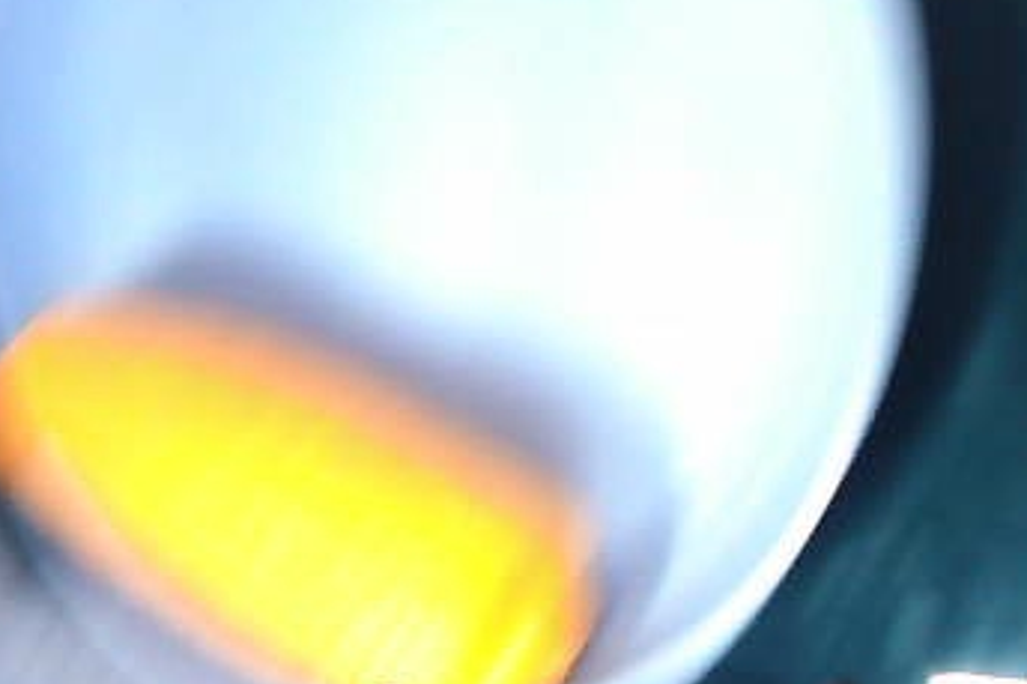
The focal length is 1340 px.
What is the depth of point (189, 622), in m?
0.248
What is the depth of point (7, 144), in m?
0.277
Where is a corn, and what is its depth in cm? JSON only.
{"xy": [291, 512], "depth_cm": 22.0}
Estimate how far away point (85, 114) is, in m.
0.279
